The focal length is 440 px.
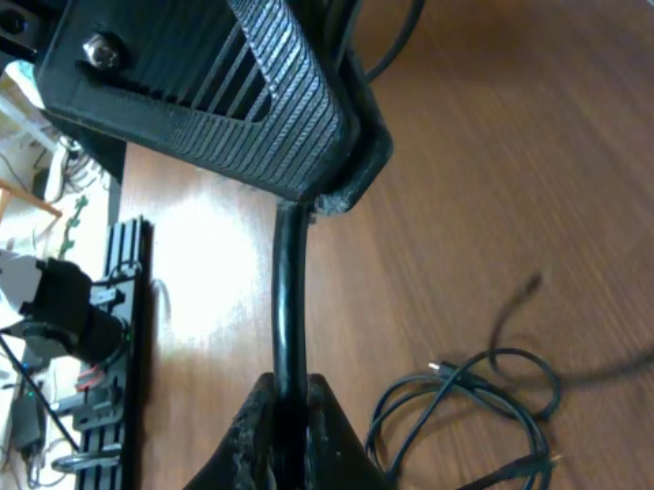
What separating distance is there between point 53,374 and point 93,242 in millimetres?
609

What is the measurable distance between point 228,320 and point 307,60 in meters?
0.49

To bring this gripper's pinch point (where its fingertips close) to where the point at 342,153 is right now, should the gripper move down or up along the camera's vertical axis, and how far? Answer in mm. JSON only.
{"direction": "up", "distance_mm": 49}

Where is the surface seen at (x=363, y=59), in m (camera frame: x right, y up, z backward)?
(0.057, 0.298, -0.712)

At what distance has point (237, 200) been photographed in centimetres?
62.9

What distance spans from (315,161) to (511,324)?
418mm

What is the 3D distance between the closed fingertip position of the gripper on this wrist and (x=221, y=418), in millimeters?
417

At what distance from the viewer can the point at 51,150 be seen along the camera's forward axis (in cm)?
242.5

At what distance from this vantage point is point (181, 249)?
612 millimetres

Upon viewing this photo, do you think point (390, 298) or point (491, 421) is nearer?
point (491, 421)

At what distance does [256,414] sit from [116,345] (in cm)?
50.5

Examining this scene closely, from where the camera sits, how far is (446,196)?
0.53 meters

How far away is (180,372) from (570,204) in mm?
472

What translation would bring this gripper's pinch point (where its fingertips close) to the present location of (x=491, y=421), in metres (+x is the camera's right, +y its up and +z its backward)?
(0.151, -0.121, -0.305)

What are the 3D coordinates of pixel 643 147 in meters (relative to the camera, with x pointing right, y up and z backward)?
(0.338, 0.104, -0.495)

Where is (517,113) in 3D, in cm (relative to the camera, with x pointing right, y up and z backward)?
(23.6, 16.4, -56.7)

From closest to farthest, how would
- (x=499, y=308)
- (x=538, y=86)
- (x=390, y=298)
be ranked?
(x=499, y=308)
(x=390, y=298)
(x=538, y=86)

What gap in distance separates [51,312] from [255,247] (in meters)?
0.25

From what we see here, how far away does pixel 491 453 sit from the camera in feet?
1.27

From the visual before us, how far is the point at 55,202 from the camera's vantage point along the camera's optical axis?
2199 mm

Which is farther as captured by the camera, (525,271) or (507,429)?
(525,271)

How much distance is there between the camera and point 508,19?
0.66 meters

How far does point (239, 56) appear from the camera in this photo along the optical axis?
7.5 centimetres

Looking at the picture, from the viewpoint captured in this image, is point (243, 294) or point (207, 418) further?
point (243, 294)

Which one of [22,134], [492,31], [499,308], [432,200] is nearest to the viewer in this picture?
[499,308]

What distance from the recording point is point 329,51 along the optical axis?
0.236ft

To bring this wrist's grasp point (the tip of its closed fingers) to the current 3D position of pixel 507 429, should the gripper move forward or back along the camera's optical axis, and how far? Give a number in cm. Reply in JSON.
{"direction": "forward", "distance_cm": 29.8}
